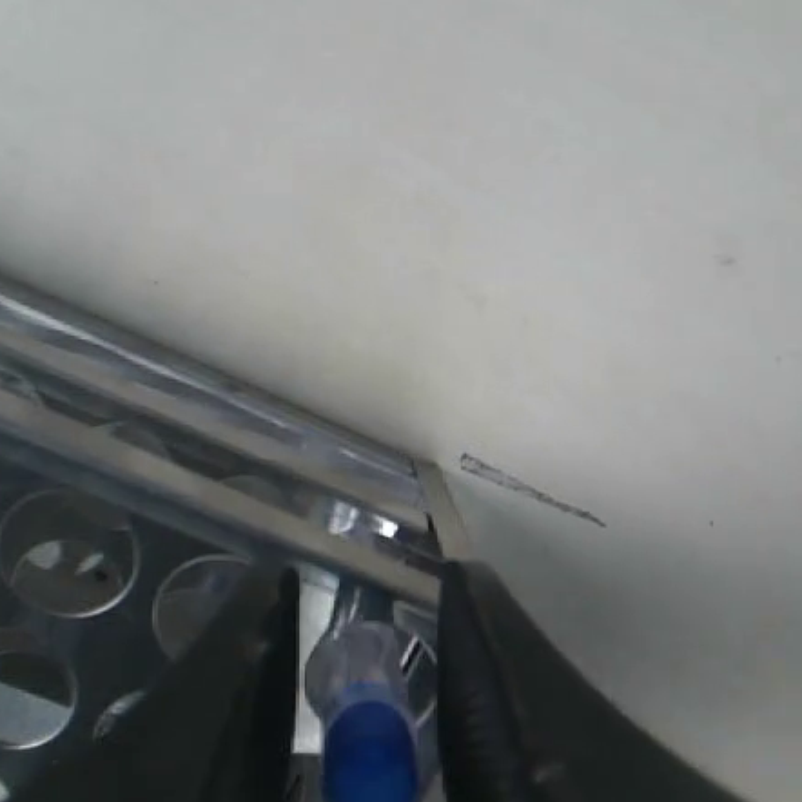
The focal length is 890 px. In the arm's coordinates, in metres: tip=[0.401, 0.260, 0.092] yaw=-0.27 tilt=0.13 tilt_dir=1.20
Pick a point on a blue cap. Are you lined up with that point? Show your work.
Blue cap: pixel (372, 790)
Going straight down, the gripper lands at: (372, 626)
Offset right in the image: about 0.000 m
Offset up in the image: about -0.005 m
Image right, in the arm's axes = (cos(yaw), sin(yaw)) = (cos(-0.27), sin(-0.27)) = (0.964, -0.267)
Image up, in the arm's axes = (-sin(yaw), cos(yaw)) = (0.267, 0.964)
Move = offset right * image right + offset up * image up = 0.000 * (0.964, -0.267) + (-0.005) * (0.267, 0.964) = (-0.001, -0.005) m
Goal = tip + move = (0.401, 0.260) + (-0.001, -0.005) = (0.400, 0.255) m
Distance to move = sqrt((-0.001)^2 + (-0.005)^2) = 0.005 m
Lined up (within 0.02 m)? 0.005 < 0.02, so yes
